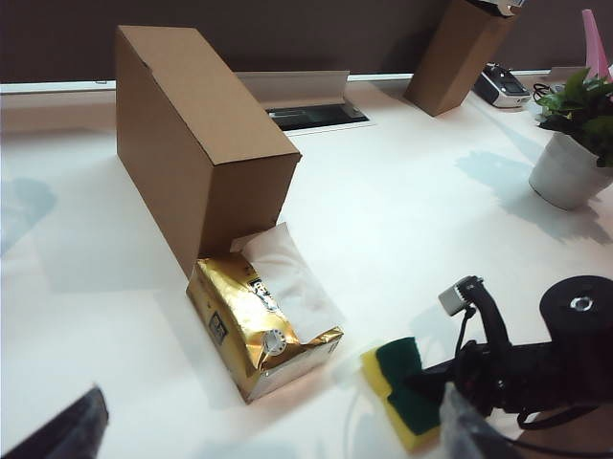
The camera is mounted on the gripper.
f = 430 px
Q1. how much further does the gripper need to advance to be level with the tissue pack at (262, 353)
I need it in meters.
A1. 0.217m from the fingertips.

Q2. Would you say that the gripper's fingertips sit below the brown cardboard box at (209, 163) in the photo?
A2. Yes.

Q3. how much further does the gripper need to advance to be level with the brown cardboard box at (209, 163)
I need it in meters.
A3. 0.279m from the fingertips.

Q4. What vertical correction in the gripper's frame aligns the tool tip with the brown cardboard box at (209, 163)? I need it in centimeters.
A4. Move 4.7cm down.

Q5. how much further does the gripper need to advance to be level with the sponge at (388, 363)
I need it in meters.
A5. 0.276m from the fingertips.

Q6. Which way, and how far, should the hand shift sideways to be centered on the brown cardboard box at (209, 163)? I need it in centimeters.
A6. Looks like 8.1cm to the left.

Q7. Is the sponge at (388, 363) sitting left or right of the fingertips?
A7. I'm going with right.

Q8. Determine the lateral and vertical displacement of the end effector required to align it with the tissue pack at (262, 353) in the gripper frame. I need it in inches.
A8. Move the gripper 1.5in to the left and 7.9in down.

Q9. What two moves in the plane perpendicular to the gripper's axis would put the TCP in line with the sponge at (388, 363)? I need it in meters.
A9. Aligning the claw with the sponge at (388, 363) in the end effector's frame takes 0.086m to the right and 0.273m down.

